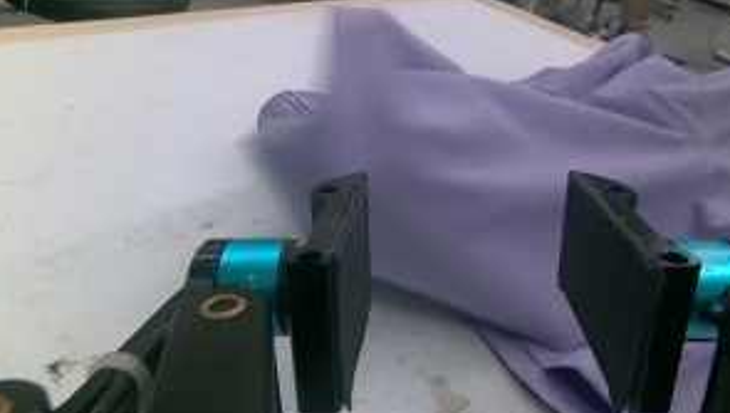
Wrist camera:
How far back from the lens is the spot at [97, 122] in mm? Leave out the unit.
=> 278
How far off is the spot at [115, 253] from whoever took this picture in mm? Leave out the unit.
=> 205
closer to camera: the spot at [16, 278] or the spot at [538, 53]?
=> spot at [16, 278]
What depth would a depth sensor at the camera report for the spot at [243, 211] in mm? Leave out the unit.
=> 234
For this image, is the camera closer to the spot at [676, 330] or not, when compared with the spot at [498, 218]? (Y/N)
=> Y.
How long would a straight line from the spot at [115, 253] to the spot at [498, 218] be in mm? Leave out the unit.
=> 139
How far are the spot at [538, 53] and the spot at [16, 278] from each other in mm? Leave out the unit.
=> 419
